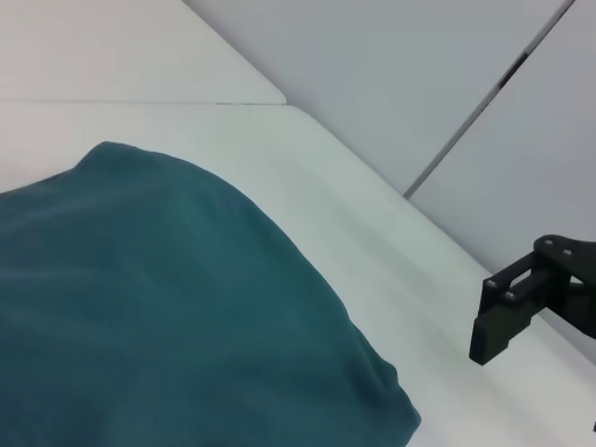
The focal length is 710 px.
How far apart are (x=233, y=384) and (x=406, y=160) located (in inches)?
22.01

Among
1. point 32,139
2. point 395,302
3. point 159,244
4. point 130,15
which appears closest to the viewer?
point 159,244

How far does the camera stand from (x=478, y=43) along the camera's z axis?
76.0cm

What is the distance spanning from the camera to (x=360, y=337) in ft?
1.257

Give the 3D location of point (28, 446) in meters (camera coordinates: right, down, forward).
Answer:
(-0.084, 0.070, 0.220)

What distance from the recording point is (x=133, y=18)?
0.738m

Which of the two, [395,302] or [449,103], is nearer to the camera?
[395,302]

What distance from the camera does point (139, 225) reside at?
33.4 centimetres

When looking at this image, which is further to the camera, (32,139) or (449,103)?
(449,103)

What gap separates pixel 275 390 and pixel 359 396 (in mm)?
62

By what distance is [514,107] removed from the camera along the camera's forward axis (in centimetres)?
75.7

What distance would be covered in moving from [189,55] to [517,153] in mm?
360

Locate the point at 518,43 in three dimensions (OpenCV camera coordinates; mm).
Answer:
(224, -184, 744)

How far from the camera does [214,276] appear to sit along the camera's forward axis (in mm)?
338

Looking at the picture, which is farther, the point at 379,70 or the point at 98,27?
the point at 379,70

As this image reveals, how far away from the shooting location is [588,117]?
728 mm

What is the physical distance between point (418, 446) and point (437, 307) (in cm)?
20.5

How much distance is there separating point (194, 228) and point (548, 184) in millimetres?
515

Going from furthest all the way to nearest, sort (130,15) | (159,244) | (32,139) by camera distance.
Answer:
(130,15), (32,139), (159,244)

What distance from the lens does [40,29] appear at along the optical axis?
58.0 centimetres

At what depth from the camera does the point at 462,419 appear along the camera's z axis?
19.61 inches

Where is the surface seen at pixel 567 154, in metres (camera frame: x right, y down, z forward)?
(0.275, -0.070, 0.743)

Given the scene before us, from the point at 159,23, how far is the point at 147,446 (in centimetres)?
61.4
